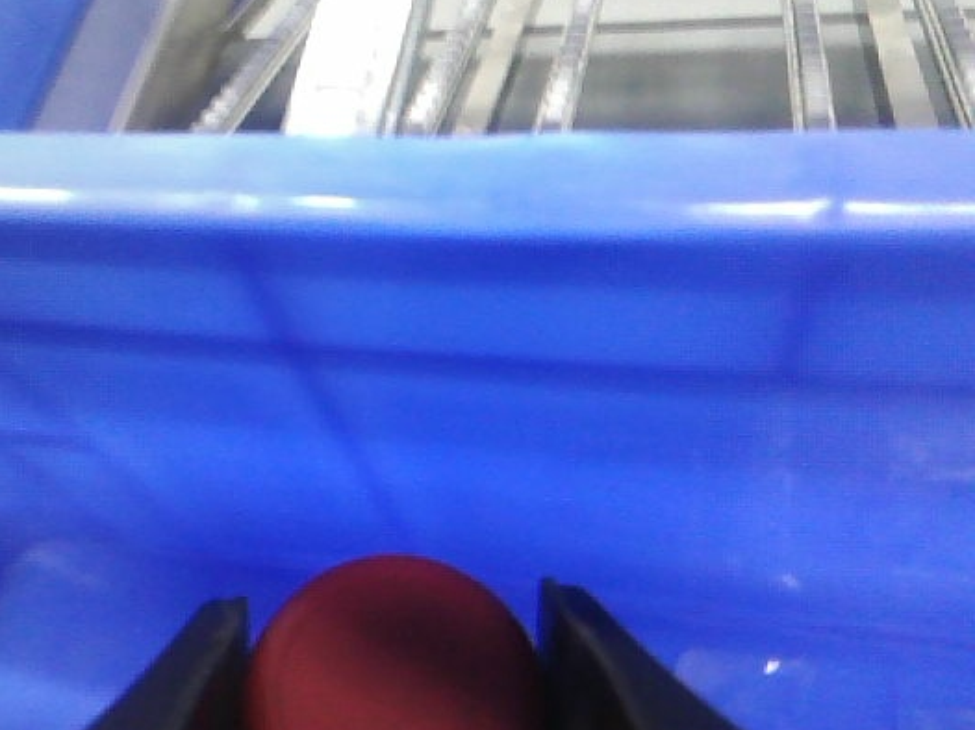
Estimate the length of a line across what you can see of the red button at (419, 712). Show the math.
Real size ≈ 3.4 cm
Edge pixels: (247, 712), (542, 712)
Size in the image = 542 - 247 = 295 px
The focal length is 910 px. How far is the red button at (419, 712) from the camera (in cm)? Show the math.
Distance from the camera = focal length * real size / size in the image = 910 * 3.4 / 295 = 10.5 cm
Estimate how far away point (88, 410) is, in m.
0.16
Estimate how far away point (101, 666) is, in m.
0.25
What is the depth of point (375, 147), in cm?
10.9
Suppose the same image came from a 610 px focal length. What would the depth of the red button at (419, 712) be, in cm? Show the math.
Distance from the camera = focal length * real size / size in the image = 610 * 3.4 / 295 = 7.0 cm
